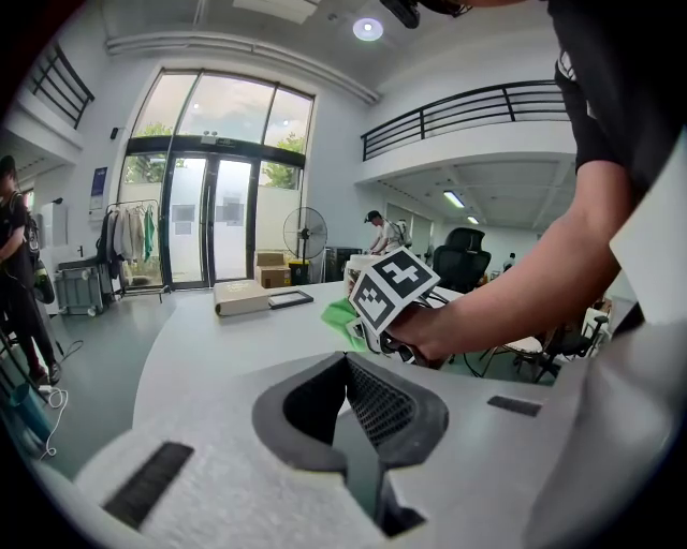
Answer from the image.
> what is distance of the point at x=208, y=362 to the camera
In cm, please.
~22.6 cm
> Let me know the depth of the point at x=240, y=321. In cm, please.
~38.3 cm
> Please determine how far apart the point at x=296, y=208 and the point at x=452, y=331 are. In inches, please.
~138.9 in
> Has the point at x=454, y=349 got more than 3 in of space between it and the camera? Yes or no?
Yes
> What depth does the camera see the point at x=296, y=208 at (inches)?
~125.7 in
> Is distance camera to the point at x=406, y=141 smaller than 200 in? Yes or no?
Yes
